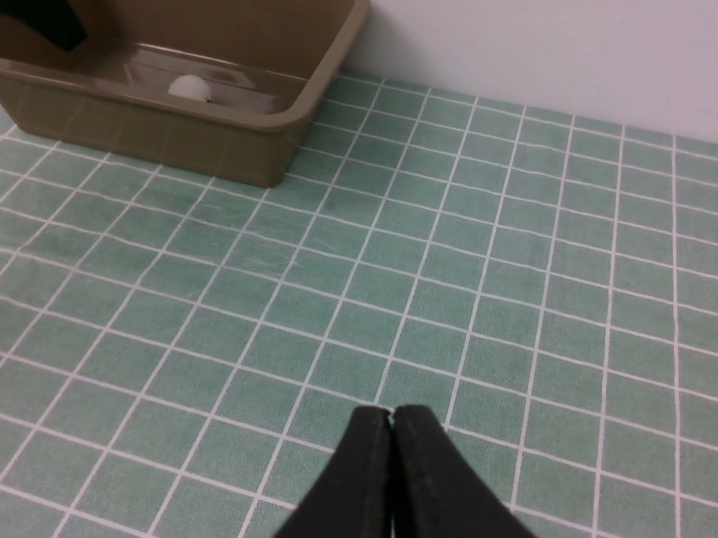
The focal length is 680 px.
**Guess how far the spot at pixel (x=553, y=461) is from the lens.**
424 millimeters

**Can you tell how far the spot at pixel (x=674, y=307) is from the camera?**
518 millimeters

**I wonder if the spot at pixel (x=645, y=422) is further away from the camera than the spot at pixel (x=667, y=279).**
no

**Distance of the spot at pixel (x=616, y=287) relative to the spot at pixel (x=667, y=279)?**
45 millimeters

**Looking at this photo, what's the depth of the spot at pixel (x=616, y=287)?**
529 millimeters

